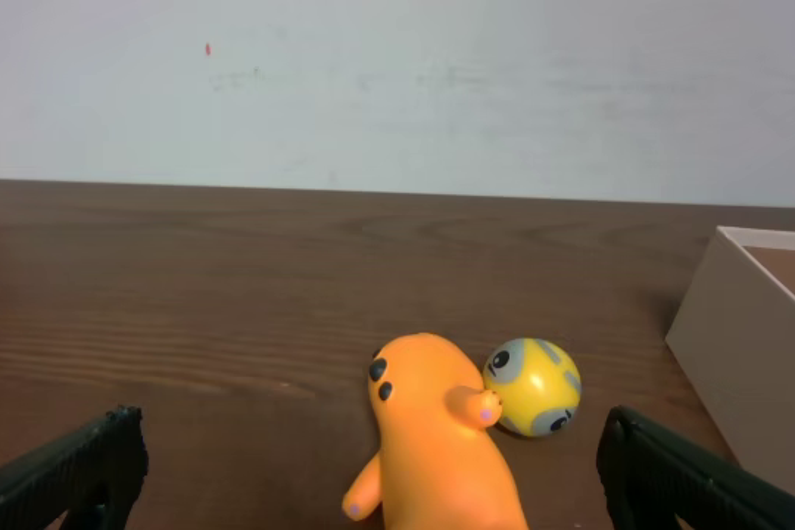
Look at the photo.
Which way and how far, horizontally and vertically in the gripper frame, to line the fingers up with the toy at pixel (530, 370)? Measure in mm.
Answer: Move the gripper 98 mm right and 106 mm down.
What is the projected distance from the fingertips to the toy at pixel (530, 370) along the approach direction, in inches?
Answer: Something like 6.1 in.
